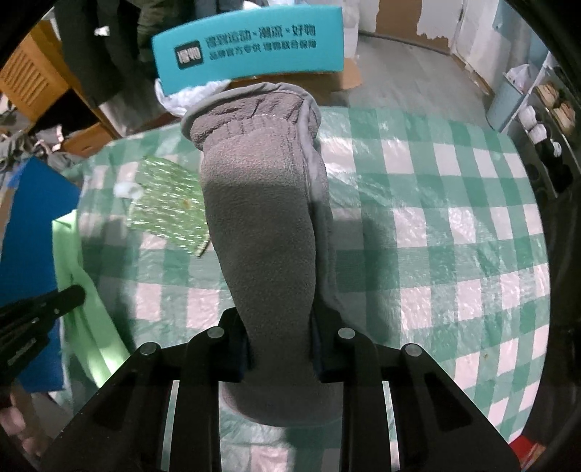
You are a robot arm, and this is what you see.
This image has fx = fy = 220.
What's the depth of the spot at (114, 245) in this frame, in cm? Depth: 19.3 centimetres.
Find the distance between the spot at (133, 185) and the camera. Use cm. Estimated at 20.3 centimetres.
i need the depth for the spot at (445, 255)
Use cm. Roughly 15.9 centimetres.
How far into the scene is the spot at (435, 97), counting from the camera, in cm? That's 67.5 centimetres.
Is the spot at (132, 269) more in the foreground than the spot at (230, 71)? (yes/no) Yes
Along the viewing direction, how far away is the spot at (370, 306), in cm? About 16.1 centimetres from the camera.
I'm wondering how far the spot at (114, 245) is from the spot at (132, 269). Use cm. They're about 3.9 centimetres apart.
